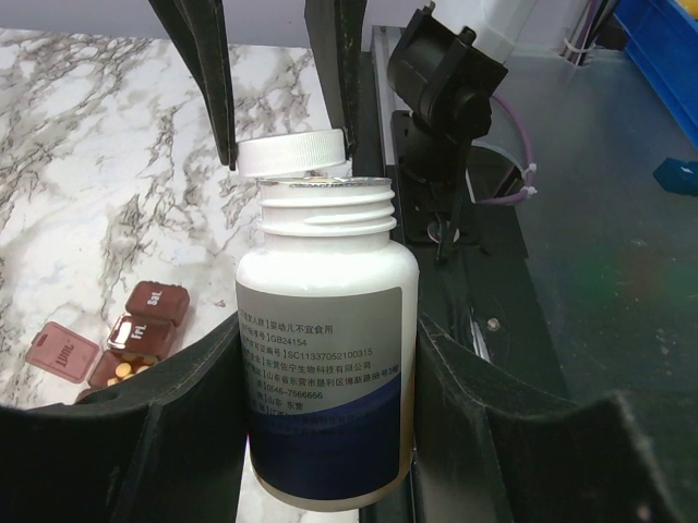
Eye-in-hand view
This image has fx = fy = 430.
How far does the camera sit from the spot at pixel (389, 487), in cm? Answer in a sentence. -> The depth of the spot at pixel (389, 487) is 11.6 centimetres.
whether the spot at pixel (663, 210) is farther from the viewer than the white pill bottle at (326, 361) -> yes
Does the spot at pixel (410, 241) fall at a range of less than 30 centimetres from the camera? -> no
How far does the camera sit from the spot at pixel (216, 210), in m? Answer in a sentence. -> Measured from the camera, the spot at pixel (216, 210) is 0.401 metres away.
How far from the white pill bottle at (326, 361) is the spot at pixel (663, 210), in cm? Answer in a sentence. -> The distance of the spot at pixel (663, 210) from the white pill bottle at (326, 361) is about 48.9 centimetres.
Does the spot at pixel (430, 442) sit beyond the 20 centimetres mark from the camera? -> no
